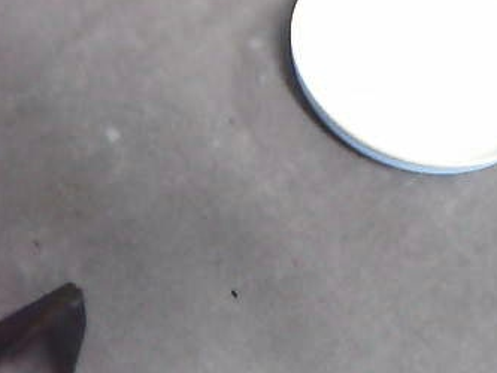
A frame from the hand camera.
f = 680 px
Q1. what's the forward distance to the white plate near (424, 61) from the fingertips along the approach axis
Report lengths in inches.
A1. 15.8

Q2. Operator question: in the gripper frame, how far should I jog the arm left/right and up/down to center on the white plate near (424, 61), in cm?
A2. 6.5 right and 5.7 down

